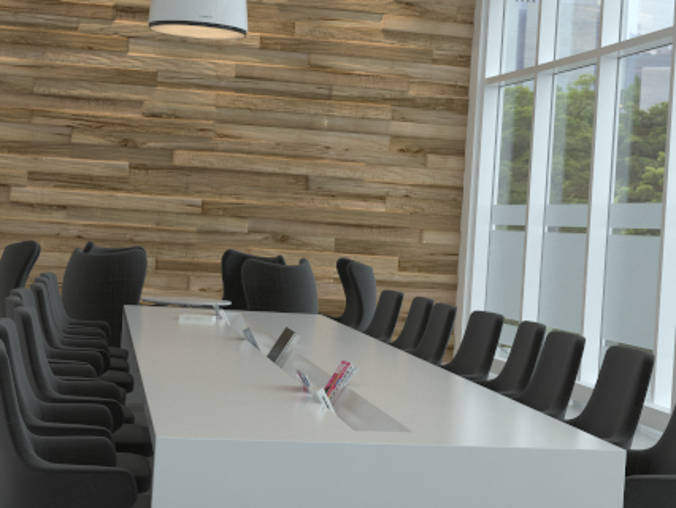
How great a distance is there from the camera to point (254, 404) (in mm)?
5200

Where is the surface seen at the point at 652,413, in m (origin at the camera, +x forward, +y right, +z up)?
(10.50, 2.38, -1.20)

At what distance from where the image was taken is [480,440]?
4.57m

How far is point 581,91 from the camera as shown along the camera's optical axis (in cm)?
1336

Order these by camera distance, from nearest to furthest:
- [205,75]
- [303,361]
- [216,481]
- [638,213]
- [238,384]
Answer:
1. [216,481]
2. [238,384]
3. [303,361]
4. [638,213]
5. [205,75]

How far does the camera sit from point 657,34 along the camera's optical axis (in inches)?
446

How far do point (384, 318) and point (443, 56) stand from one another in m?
5.94

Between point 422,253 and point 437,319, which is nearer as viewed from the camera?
point 437,319

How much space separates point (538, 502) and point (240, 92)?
1150cm

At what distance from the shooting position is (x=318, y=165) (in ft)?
51.3

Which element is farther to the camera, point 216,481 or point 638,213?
point 638,213

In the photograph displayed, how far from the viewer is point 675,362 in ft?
29.1

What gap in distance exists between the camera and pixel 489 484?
4.45 meters

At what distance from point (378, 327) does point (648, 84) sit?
3.31 metres

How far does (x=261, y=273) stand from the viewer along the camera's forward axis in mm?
11350

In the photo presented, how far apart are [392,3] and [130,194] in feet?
11.8

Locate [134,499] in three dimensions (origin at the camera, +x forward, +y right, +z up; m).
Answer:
(4.40, -0.62, -0.75)

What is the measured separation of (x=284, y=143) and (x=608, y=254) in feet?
14.8

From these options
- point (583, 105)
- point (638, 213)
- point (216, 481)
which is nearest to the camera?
point (216, 481)

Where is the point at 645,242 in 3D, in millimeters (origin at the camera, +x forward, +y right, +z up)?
(11755, 2597, 100)

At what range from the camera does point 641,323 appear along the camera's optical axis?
11.7 meters

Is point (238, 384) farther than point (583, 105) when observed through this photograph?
No

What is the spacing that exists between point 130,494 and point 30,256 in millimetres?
8019
